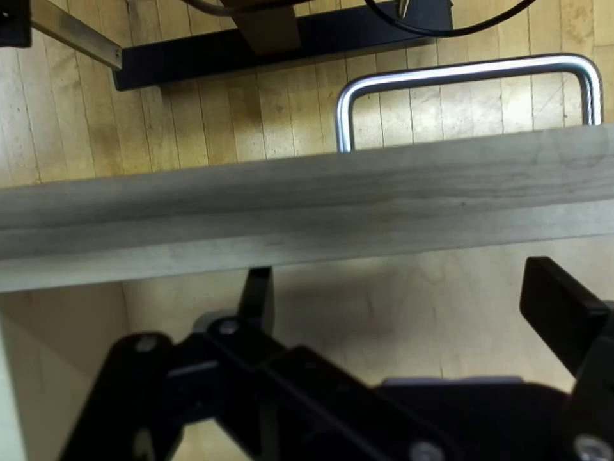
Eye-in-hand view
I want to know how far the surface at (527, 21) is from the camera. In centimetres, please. 87.1 centimetres or so.
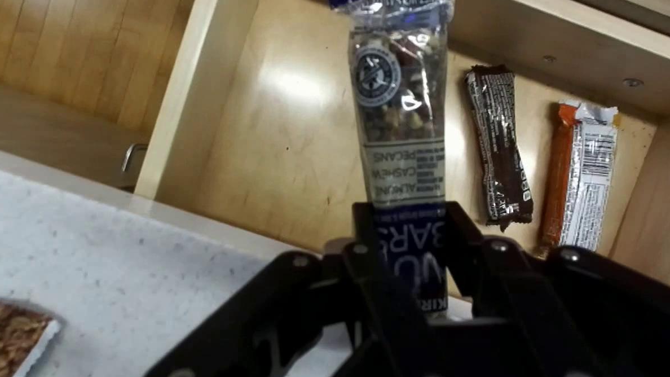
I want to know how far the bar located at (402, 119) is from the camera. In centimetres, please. 14.4 centimetres or so.
